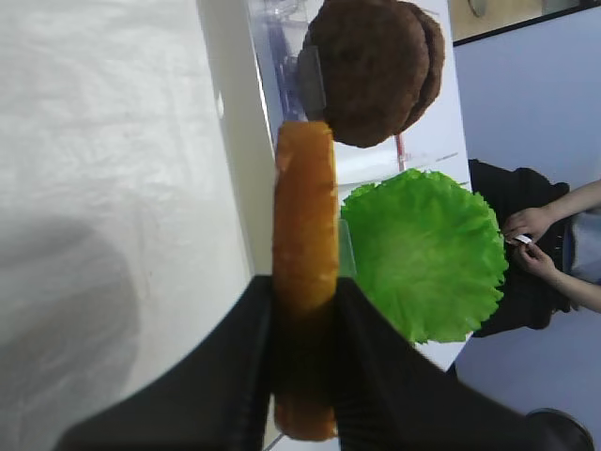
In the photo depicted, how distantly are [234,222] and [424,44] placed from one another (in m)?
0.146

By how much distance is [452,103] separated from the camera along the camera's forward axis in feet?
1.828

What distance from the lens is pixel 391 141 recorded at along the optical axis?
426 millimetres

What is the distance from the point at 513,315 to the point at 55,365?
147.1 centimetres

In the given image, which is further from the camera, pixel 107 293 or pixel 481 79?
pixel 481 79

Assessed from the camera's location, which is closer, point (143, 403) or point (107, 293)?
point (143, 403)

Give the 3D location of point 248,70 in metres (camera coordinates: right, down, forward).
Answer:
(-0.029, -0.072, 0.251)

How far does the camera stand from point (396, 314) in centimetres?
30.4

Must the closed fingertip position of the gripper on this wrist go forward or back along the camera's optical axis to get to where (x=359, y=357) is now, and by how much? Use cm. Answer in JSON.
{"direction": "back", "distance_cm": 4.2}

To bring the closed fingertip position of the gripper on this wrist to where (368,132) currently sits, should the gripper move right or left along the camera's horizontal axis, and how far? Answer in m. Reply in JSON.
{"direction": "right", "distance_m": 0.040}

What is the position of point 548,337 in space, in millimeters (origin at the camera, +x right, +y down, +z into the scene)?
(929, 503, 1744)

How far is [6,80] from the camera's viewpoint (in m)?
0.176

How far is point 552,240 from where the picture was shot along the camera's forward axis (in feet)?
4.577

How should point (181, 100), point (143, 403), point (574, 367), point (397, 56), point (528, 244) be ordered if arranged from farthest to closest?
point (574, 367)
point (528, 244)
point (397, 56)
point (181, 100)
point (143, 403)

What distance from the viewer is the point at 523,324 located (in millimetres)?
1427

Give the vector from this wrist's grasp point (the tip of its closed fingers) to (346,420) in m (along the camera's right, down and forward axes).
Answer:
(0.008, 0.016, -0.028)

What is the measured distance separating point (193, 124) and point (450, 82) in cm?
40.5

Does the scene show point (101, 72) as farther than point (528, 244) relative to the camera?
No

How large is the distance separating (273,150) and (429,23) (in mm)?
117

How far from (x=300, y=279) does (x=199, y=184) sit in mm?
152

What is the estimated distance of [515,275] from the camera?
4.561 ft

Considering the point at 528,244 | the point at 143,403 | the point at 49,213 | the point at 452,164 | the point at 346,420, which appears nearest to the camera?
the point at 143,403

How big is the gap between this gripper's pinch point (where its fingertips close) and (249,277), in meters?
0.152

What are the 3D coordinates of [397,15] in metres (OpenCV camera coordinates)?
(0.053, -0.104, 0.255)

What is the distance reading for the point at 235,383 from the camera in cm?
7.0

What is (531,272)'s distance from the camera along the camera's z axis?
1.329m

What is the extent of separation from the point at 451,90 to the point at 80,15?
1.489 ft
